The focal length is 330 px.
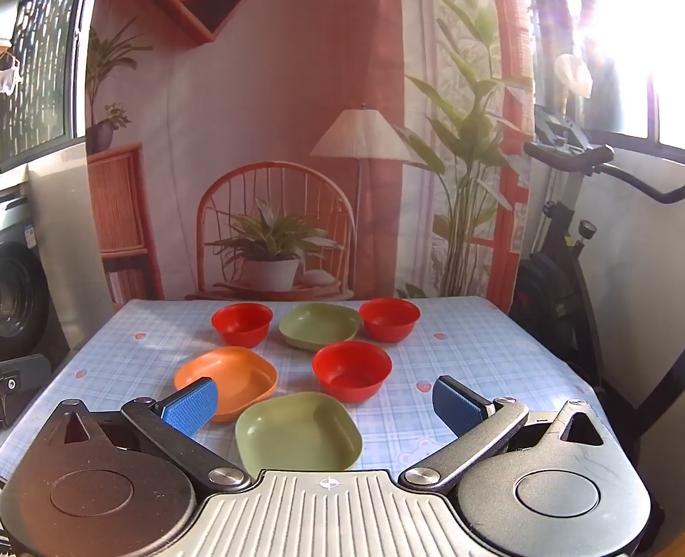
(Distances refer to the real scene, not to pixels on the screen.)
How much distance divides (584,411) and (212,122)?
85.2cm

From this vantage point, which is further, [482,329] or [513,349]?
[482,329]

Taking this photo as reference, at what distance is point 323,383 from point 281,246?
1.554ft

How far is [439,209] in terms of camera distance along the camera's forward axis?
0.845 meters

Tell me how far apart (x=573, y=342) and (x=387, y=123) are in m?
0.782

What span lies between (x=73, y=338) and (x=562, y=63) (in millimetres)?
2484

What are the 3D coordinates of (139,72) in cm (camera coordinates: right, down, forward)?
(-51.4, -54.7, 62.0)

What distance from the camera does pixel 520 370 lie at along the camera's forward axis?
0.530m

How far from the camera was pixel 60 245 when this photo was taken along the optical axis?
3.658 feet

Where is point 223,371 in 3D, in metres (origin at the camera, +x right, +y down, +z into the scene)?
(-0.198, 0.153, 0.515)

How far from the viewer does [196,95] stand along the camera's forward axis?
2.207 feet

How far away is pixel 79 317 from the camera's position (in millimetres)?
1259

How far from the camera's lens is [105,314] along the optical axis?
4.143 ft

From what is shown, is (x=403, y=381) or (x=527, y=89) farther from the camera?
(x=527, y=89)

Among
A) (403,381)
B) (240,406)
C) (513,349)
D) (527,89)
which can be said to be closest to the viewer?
(240,406)

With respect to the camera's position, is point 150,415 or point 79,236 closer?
point 150,415

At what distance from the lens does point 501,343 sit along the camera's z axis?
0.614 meters

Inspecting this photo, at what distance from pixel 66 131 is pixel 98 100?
735 mm

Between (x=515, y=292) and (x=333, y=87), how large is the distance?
0.854 metres

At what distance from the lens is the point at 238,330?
2.072 ft

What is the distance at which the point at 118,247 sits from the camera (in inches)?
31.12

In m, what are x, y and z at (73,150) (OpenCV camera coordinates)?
(-1.112, -0.564, 0.975)

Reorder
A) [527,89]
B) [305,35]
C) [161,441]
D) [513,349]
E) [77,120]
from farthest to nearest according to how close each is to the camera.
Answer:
[77,120], [527,89], [305,35], [513,349], [161,441]
